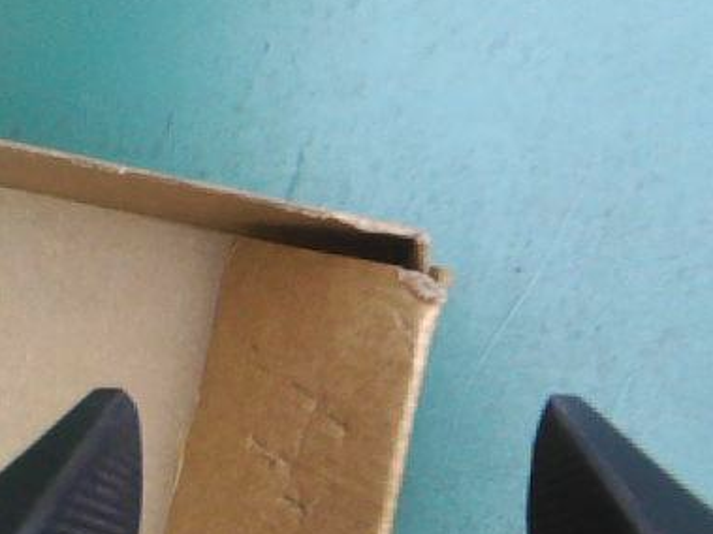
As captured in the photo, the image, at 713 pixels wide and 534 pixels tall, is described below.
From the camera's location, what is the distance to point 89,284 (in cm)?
29.5

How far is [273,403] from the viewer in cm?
24.2

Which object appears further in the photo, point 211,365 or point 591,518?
point 211,365

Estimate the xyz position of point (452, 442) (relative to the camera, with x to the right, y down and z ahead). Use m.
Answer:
(0.030, 0.056, 0.300)

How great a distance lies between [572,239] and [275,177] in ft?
0.321

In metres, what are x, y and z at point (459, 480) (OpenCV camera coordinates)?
(0.032, 0.067, 0.300)

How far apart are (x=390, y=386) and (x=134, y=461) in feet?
0.297

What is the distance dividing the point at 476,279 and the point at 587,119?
63 millimetres

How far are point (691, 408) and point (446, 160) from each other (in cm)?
10.9

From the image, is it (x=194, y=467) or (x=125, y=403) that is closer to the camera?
(x=125, y=403)

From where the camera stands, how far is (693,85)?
302mm

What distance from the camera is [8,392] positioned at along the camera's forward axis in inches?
11.59

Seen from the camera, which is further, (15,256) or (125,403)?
(15,256)

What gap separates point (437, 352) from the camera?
0.300 meters

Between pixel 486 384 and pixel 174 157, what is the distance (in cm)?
12.4

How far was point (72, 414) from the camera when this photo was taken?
11.0cm

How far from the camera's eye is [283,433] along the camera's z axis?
23.5 cm

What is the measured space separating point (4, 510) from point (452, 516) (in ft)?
0.747

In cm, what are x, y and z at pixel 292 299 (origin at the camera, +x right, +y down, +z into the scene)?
(-1.7, 0.9, 24.5)

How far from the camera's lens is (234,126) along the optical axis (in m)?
0.299

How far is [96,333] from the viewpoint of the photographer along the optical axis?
295 millimetres
